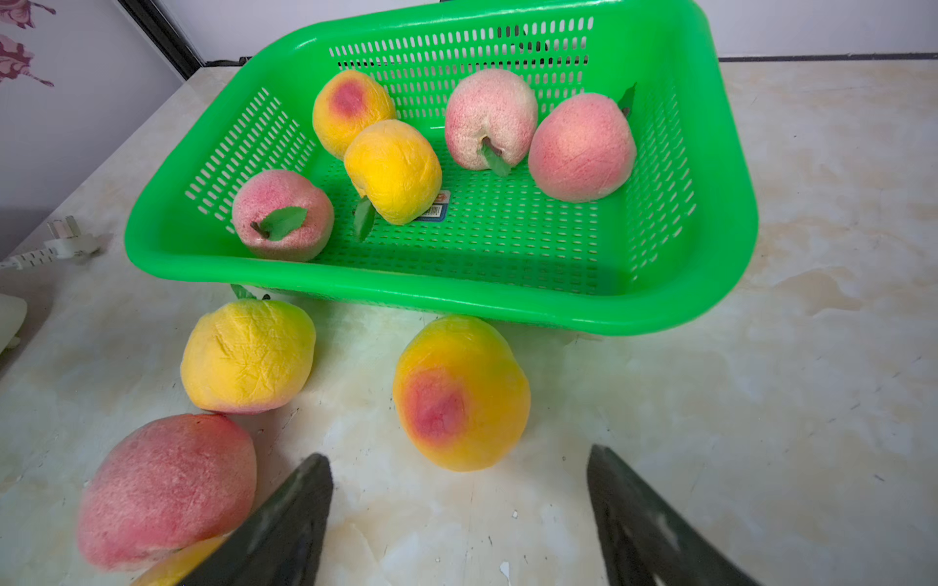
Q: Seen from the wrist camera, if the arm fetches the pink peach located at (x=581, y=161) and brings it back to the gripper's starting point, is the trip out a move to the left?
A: No.
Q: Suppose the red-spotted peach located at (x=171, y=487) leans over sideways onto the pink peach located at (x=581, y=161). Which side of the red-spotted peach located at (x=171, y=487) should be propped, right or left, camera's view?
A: Right.
